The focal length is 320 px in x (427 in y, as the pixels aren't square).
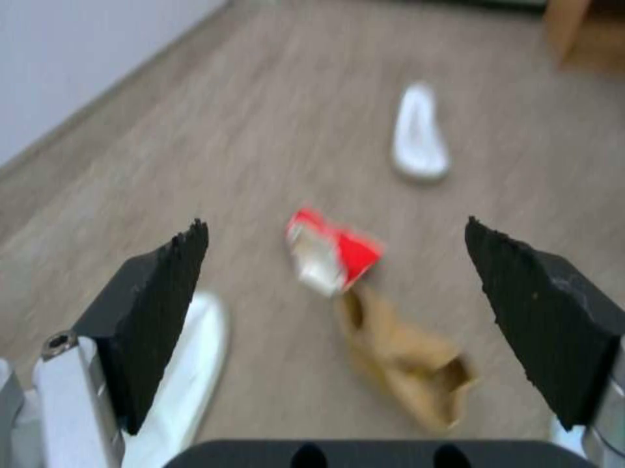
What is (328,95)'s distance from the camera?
0.833m

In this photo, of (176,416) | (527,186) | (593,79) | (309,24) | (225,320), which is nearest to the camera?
(176,416)

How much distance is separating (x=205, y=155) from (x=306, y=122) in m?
0.242

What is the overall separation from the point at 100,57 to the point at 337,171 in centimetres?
64.7

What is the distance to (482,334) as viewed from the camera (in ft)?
1.474

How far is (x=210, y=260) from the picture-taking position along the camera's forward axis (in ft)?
1.749

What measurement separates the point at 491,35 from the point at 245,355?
3.585 ft

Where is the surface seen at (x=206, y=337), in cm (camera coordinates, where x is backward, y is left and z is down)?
(-42.8, 14.4, 10.5)

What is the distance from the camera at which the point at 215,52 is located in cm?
99.8

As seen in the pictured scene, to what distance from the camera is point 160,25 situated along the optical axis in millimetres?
949

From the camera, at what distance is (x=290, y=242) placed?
0.499 meters

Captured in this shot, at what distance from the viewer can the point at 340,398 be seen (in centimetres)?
40.4

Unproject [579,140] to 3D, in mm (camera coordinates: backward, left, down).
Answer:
(-703, -591, -156)

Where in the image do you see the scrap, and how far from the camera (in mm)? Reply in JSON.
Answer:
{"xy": [403, 364], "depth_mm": 397}

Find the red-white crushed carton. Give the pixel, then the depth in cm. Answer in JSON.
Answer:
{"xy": [329, 256], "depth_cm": 47.1}

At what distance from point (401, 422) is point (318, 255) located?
20.6 cm

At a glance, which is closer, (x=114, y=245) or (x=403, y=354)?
(x=403, y=354)

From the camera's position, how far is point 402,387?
1.182 feet

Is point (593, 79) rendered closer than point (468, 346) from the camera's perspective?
No
